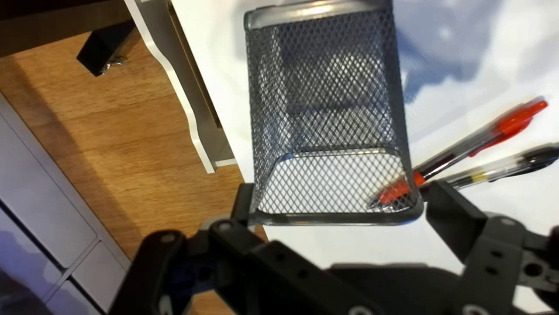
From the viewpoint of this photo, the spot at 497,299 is 2.9 inches away.
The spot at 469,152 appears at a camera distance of 9.2 inches.
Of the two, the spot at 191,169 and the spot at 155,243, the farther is the spot at 191,169.
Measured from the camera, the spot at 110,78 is 45.4 inches away.
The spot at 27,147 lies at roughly 52.8 inches from the camera.
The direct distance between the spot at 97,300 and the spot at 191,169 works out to 33.4 inches.
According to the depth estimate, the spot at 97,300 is 60.4 inches from the camera.
